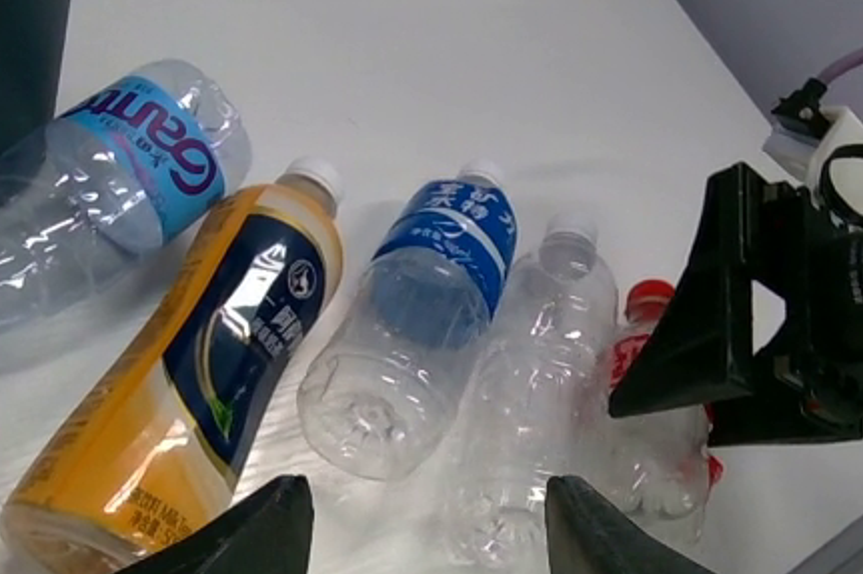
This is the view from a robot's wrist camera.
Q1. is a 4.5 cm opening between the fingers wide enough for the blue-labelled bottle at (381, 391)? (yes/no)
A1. No.

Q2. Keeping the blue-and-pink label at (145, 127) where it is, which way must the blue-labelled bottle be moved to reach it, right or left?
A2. Left.

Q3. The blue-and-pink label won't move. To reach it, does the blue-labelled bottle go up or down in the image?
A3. Up.

